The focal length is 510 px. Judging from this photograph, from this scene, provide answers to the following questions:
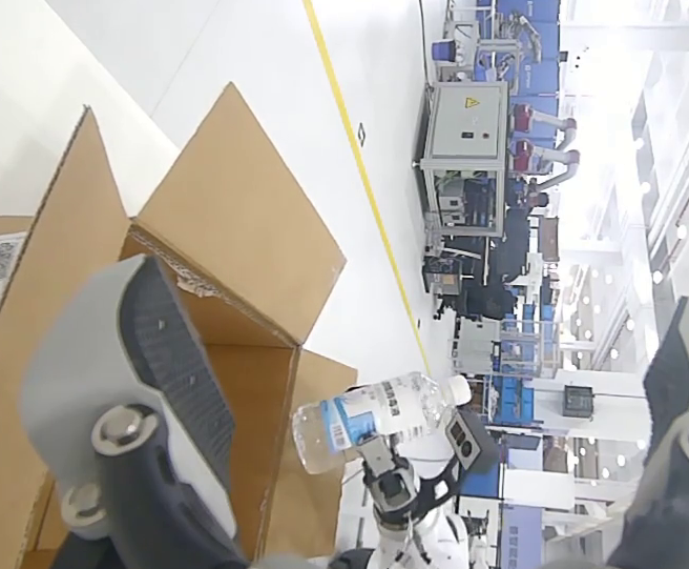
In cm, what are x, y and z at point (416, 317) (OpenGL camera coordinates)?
(75.1, -33.9, -525.3)

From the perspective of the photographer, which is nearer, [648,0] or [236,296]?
[236,296]

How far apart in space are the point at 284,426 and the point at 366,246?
3024 mm

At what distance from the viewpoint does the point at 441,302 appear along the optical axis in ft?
20.819

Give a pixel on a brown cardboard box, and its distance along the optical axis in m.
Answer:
[242, 221], 0.434 m

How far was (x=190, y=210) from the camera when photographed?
0.380 meters

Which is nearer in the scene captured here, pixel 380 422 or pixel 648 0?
pixel 380 422

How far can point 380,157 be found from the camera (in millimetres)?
3768

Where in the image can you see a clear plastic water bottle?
(378, 414)

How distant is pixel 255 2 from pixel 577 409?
22.843ft

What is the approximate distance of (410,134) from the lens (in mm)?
4598

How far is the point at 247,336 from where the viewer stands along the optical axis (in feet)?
1.899

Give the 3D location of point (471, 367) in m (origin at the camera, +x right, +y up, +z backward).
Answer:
(1.844, -1.220, -7.230)

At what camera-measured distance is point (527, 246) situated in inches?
224.55

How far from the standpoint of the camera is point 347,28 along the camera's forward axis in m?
2.981

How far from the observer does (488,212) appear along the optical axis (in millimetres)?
5328

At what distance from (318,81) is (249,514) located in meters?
2.498

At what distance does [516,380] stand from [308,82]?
19.125ft

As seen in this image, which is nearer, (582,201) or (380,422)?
(380,422)
